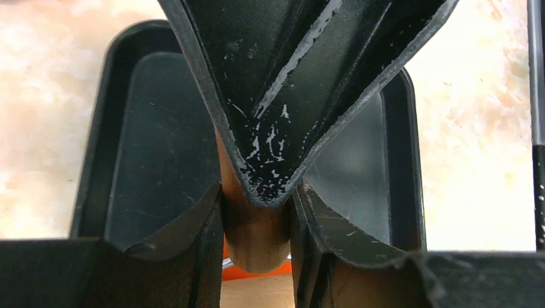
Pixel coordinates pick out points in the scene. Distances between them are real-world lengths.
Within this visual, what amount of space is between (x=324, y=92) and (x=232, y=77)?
0.03 metres

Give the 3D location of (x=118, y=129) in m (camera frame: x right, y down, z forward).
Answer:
(-0.116, -0.018, 0.243)

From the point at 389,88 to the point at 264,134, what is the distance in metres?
0.22

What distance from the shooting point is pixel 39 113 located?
24.0cm

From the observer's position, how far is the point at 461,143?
0.963ft

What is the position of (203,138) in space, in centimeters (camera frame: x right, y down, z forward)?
(-5.4, -1.2, 25.6)

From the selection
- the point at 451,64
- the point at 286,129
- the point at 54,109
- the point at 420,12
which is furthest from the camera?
the point at 451,64

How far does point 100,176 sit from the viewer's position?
0.734 feet

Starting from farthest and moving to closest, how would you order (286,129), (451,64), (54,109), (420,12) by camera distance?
1. (451,64)
2. (54,109)
3. (286,129)
4. (420,12)

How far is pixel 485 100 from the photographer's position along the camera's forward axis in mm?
308

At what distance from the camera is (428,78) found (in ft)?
1.00

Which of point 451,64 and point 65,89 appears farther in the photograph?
point 451,64

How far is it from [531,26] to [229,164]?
1.264ft

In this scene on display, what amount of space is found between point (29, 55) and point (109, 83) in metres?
0.08

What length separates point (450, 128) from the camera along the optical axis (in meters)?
0.29

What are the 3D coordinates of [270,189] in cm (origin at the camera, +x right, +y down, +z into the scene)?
(-0.1, 1.1, 10.4)

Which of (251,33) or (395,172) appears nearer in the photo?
(251,33)

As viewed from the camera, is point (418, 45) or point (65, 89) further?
point (65, 89)

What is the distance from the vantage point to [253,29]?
78 millimetres

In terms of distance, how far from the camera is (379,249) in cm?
7.3

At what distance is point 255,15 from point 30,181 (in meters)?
0.23

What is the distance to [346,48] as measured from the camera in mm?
86

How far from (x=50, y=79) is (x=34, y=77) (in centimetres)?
1.2
